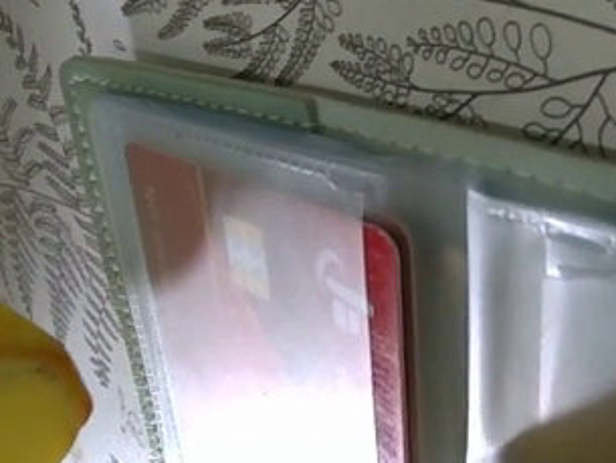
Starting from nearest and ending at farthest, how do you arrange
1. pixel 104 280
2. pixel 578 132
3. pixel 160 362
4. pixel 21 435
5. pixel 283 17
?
pixel 578 132, pixel 283 17, pixel 21 435, pixel 160 362, pixel 104 280

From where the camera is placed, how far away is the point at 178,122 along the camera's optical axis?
0.118 metres

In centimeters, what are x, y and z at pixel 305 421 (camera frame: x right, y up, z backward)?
(0.0, -2.8, -11.7)

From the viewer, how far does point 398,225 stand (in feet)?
0.289

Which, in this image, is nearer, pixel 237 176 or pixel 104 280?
pixel 237 176

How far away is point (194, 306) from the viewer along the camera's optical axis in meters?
0.132

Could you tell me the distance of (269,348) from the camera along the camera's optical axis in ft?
0.386

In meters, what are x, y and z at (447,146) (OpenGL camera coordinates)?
(0.015, 0.009, -0.082)

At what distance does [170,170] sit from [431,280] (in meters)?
0.052

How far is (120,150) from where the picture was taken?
0.442ft

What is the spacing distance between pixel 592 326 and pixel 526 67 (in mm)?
26

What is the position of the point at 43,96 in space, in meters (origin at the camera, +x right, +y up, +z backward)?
(-0.054, 0.028, -0.164)

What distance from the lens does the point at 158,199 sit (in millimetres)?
129

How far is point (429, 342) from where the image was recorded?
0.092 m

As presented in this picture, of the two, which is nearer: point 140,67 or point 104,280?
point 140,67

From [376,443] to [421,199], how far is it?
3.7cm

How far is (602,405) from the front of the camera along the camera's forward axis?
0.077 metres

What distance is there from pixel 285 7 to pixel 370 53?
0.049 feet

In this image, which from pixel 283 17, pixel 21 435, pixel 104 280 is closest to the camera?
pixel 283 17

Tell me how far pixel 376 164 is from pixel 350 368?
29mm

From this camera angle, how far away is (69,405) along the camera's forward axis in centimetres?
12.9
